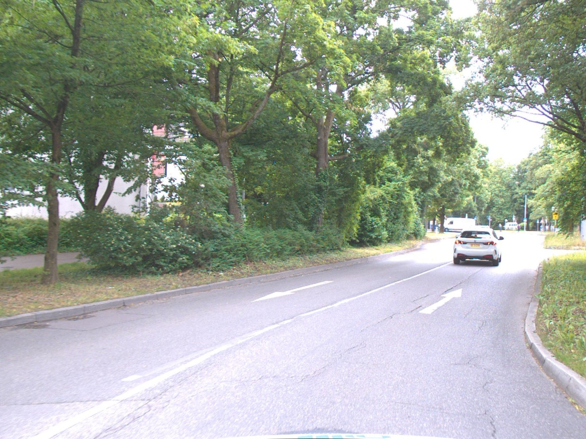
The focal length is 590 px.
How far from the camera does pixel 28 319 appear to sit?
359 inches

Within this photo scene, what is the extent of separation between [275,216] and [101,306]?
13.2m

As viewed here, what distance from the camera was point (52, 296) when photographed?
10616 mm

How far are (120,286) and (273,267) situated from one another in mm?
6434

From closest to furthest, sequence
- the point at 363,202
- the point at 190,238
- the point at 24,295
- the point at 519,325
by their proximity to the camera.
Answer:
the point at 519,325 < the point at 24,295 < the point at 190,238 < the point at 363,202

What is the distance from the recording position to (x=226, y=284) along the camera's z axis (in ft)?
47.7

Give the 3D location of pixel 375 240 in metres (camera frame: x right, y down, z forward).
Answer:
(4.60, 1.13, 32.80)

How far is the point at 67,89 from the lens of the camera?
1162 cm

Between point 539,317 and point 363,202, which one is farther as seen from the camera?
point 363,202

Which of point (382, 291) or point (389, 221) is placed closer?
point (382, 291)

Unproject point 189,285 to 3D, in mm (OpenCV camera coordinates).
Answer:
(-2299, 1407, 13297)

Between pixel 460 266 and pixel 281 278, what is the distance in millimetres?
8616

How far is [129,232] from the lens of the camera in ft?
45.5

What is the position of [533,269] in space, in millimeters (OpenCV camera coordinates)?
(8652, 1724, 21037)

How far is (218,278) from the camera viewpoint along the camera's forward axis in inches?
577

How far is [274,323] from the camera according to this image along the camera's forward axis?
9.17 m

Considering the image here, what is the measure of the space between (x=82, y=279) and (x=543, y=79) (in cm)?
1127

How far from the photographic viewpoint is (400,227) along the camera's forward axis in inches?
1514

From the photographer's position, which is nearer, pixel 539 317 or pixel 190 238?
pixel 539 317

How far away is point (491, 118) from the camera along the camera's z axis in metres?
22.3

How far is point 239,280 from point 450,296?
5.33m

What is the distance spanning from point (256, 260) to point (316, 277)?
1940 mm

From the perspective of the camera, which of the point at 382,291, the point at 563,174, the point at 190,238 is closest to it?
the point at 382,291
